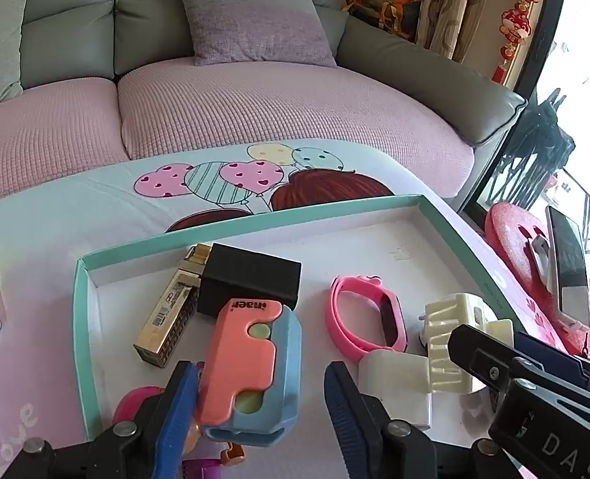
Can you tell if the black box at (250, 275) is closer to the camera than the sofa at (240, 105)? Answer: yes
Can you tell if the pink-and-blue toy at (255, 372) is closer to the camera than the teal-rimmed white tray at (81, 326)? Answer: yes
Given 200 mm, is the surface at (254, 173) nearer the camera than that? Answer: no
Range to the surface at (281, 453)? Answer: approx. 13.5 cm
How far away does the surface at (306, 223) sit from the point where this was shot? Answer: approx. 23.9 cm
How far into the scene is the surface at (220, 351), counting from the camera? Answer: approx. 12.4 cm
